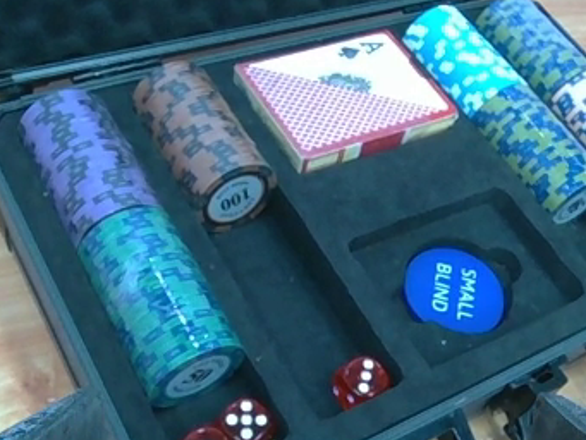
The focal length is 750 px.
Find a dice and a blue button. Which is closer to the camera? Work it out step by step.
Dice: pixel (358, 382), depth ~ 29.0 cm
Blue button: pixel (449, 284), depth ~ 33.9 cm
Compare the depths: 29.0 < 33.9
Answer: dice
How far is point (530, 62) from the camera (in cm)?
40.2
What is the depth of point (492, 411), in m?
0.321
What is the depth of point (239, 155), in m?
0.308
